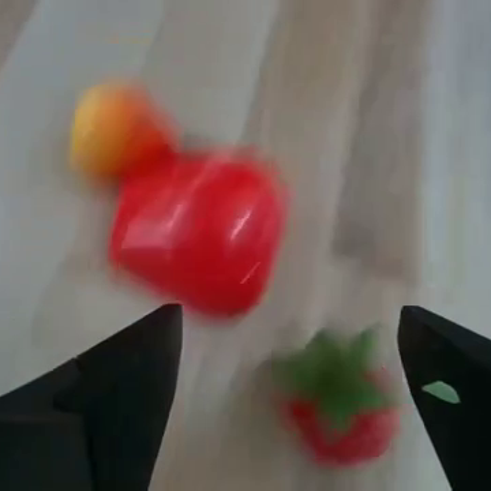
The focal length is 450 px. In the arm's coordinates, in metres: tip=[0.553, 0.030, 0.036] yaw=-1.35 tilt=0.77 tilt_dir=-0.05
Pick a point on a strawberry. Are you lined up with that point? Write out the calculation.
Strawberry: at (338, 400)
Where the gripper would land if lowered vertically: (249, 348)
Error right in the picture ≈ 0.023 m
Error up in the picture ≈ -0.016 m
Picture right, in the arm's axes = (cos(yaw), sin(yaw)) = (cos(-1.35), sin(-1.35)) = (0.219, -0.976)
Picture up, in the arm's axes = (-sin(yaw), cos(yaw)) = (0.976, 0.219)
Move = error right × picture right + error up × picture up = 0.023 × (0.219, -0.976) + (-0.016) × (0.976, 0.219) = (-0.011, -0.026) m
Target = tip + move = (0.553, 0.030) + (-0.011, -0.026) = (0.542, 0.004) m
Length of the move = √((-0.011)² + (-0.026)²) = 0.028 m
Lined up (within 0.02 m)? 0.028 ≥ 0.02, so no
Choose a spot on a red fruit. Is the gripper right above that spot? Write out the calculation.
Red fruit: at (195, 233)
Where the gripper would land if lowered vertically: (249, 348)
Error right in the picture ≈ -0.023 m
Error up in the picture ≈ 0.029 m
Picture right, in the arm's axes = (cos(yaw), sin(yaw)) = (cos(-1.35), sin(-1.35)) = (0.219, -0.976)
Picture up, in the arm's axes = (-sin(yaw), cos(yaw)) = (0.976, 0.219)
Move = error right × picture right + error up × picture up = -0.023 × (0.219, -0.976) + 0.029 × (0.976, 0.219) = (0.023, 0.029) m
Target = tip + move = (0.553, 0.030) + (0.023, 0.029) = (0.576, 0.059) m
Length of the move = √(0.023² + 0.029²) = 0.037 m
Lined up (within 0.02 m)? 0.037 ≥ 0.02, so no
